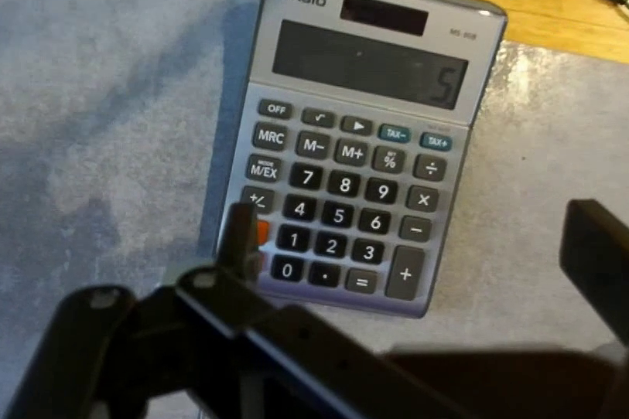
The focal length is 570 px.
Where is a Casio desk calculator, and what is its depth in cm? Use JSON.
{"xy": [373, 49], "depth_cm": 24.1}
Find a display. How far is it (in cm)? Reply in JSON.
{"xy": [332, 57], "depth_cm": 24.1}
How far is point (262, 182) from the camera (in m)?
0.25
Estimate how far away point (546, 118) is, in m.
0.27
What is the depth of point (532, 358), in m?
0.09
